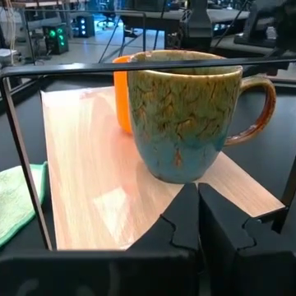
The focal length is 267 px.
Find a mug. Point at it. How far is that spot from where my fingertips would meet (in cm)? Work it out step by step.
Where the fingertips would meet: pixel (197, 197), depth ≈ 11.0 cm
Mug: pixel (183, 115), depth ≈ 21.5 cm
Ahead = object depth − fingertip depth = 21.5 − 11.0 = 10.5 cm
Right of the fingertips ≈ -0.2 cm
Down from the fingertips ≈ -4.7 cm
Straight-line distance = √(ahead² + right² + down²) = √(10.5² + (-0.2)² + (-4.7)²) = 11.5 cm
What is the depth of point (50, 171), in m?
0.290
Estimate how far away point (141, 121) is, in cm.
23.5
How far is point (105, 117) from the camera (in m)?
0.414
